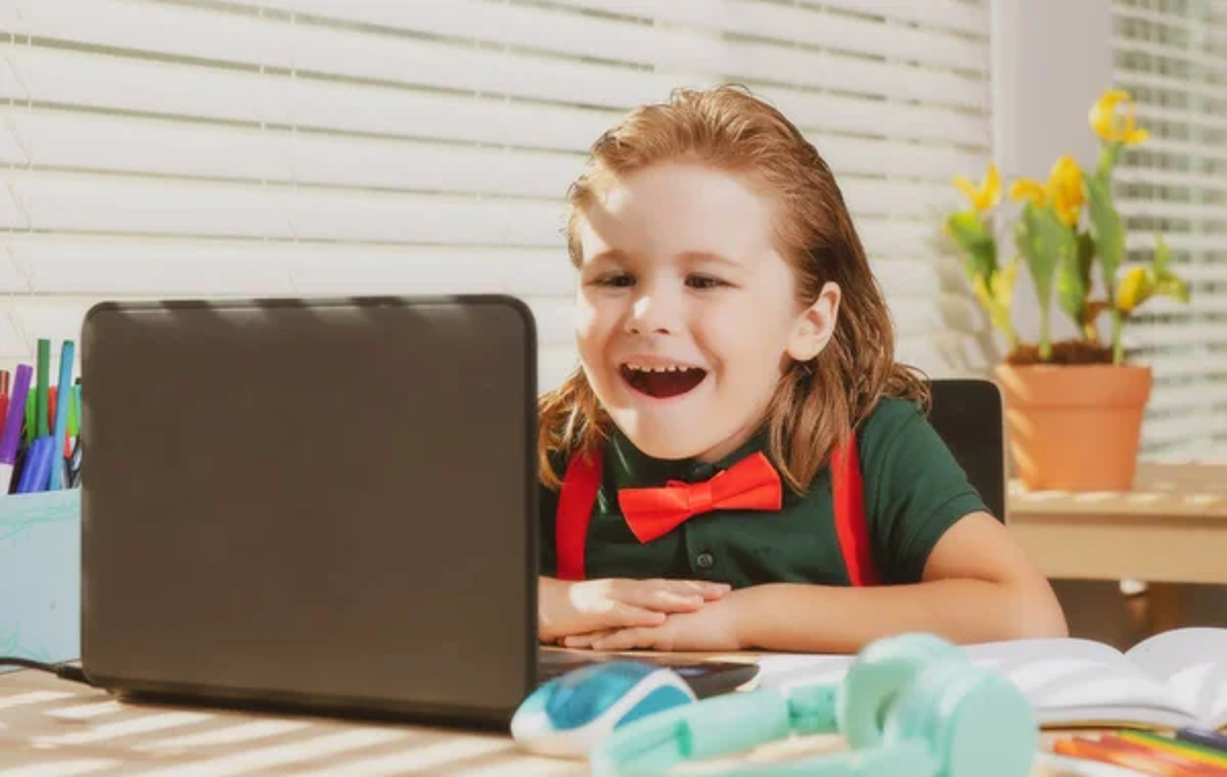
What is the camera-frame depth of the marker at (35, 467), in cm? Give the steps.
Opposite edges: (44, 435), (30, 493)
Real size across the line of sight ≈ 4.0 cm
Apparent size = √((44 − 30)² + (493 − 435)²) = 60 px
Focal length ≈ 1650 px
Depth = focal length × real size / apparent size = 1650 × 4.0 / 60 = 110.0 cm
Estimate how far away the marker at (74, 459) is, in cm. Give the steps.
Opposite edges: (76, 437), (71, 488)
Real size across the line of sight ≈ 3.5 cm
Apparent size = √((76 − 71)² + (488 − 437)²) = 51 px
Depth = focal length × real size / apparent size = 1650 × 3.5 / 51 = 113.2 cm
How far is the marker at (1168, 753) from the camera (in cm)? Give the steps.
Opposite edges: (1110, 735), (1226, 766)
Real size across the line of sight ≈ 4.9 cm
Apparent size = √((1226 − 1110)² + (766 − 735)²) = 120 px
Depth = focal length × real size / apparent size = 1650 × 4.9 / 120 = 67.4 cm
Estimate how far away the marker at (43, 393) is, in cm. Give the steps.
Opposite edges: (43, 338), (42, 436)
Real size across the line of sight ≈ 6.7 cm
Apparent size = √((43 − 42)² + (436 − 338)²) = 98 px
Depth = focal length × real size / apparent size = 1650 × 6.7 / 98 = 112.8 cm
